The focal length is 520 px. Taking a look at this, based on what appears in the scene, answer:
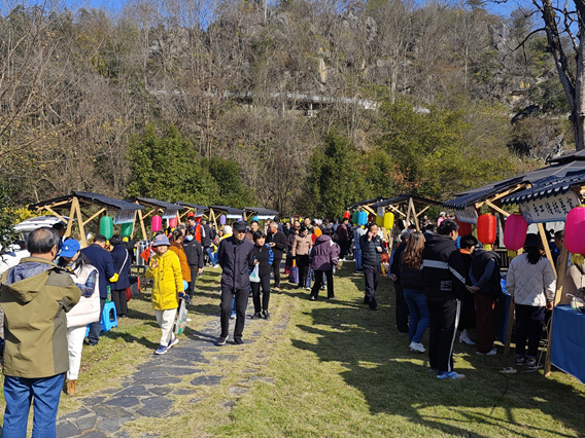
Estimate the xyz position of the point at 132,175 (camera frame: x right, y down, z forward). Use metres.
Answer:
(-9.24, -2.53, 29.73)

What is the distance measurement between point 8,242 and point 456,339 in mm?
7583

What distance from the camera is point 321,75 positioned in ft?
144

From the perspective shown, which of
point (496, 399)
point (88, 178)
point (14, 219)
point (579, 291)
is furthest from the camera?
point (88, 178)

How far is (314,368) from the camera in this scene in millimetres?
6523

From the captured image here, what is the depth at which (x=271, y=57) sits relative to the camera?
42517 millimetres

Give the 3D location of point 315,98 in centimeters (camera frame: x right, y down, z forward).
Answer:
(186, -977, 4174)

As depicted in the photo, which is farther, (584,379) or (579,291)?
(579,291)

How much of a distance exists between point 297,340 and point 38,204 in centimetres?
685

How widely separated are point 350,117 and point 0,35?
99.6 feet

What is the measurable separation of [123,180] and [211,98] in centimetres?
1036

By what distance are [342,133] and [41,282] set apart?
3775 centimetres

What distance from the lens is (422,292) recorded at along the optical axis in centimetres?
722

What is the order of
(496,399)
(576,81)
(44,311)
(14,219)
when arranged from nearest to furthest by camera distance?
1. (44,311)
2. (496,399)
3. (14,219)
4. (576,81)

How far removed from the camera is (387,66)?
4737 cm

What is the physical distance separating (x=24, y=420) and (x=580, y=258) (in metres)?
6.46

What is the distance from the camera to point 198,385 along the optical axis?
5.73 meters

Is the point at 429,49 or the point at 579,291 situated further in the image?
the point at 429,49

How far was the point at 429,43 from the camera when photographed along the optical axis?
50000mm

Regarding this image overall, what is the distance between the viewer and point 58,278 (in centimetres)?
339

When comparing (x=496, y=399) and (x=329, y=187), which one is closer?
(x=496, y=399)

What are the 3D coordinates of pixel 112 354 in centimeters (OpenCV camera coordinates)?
(-239, 180, 689)

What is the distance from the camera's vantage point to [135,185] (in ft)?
83.7
